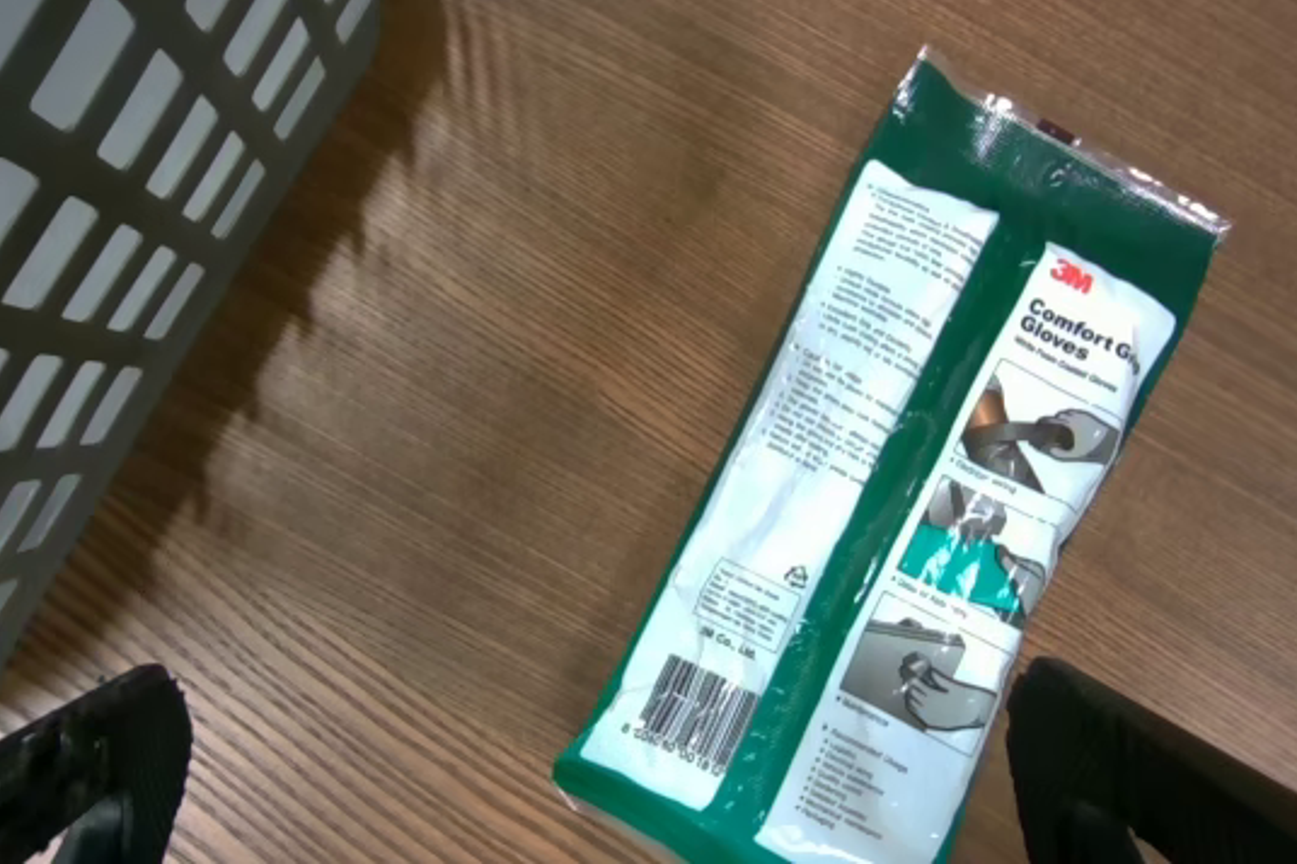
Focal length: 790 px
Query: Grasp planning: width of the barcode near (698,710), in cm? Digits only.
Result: 3.5
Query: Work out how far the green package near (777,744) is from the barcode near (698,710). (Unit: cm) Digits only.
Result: 3.1
